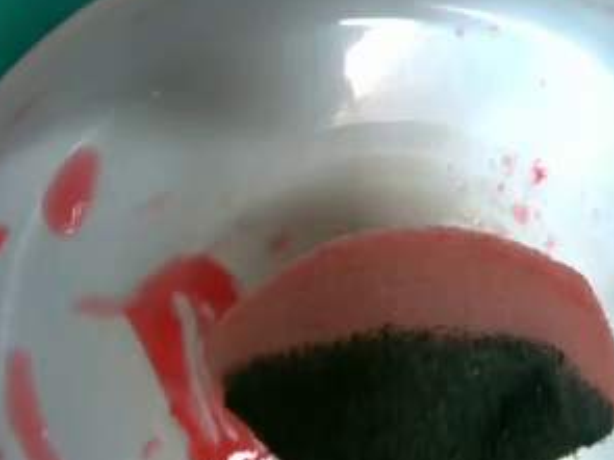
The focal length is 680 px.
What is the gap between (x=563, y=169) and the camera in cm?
14.4

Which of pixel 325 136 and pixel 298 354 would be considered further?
pixel 325 136

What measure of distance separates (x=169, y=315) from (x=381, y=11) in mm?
76

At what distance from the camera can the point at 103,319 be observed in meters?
0.15

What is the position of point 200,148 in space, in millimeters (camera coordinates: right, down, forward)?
(-20, -16, 140)

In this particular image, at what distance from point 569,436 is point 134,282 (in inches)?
3.72

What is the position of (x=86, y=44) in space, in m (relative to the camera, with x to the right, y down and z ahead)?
(-0.040, -0.034, 0.133)

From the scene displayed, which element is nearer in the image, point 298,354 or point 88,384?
point 298,354

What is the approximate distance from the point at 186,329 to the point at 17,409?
3.9cm

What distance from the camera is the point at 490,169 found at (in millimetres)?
143

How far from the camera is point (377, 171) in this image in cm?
14.3

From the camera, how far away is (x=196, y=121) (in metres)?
0.14

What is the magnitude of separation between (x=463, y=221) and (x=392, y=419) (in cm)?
7.8

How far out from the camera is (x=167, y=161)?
14.1 cm

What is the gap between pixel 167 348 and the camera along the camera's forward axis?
150 mm

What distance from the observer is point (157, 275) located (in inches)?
5.76
